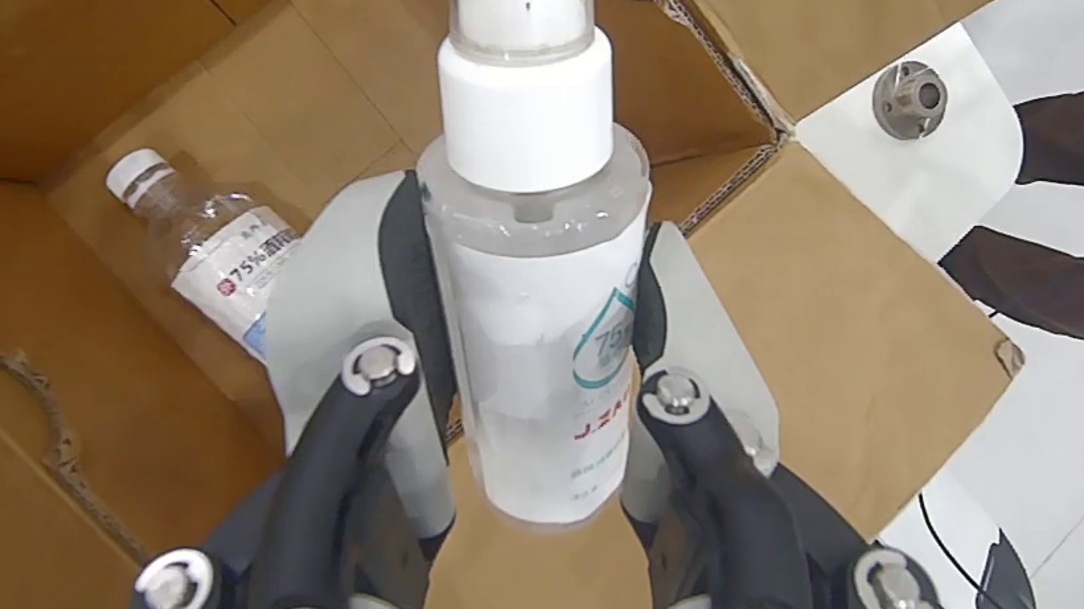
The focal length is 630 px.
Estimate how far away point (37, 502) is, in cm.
20.1
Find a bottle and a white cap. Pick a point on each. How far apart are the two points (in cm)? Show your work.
Bottle: at (536, 192), depth ≈ 9.9 cm
White cap: at (524, 61), depth ≈ 8.9 cm
Offset in the image plane ≈ 1.8 cm
Depth offset = 9.9 - 8.9 = 1.0 cm
Total distance = √(offset in the image plane² + depth offset²) = √(1.8² + 1.0²) = 2.1 cm
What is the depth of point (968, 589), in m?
0.780
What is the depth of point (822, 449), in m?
0.217
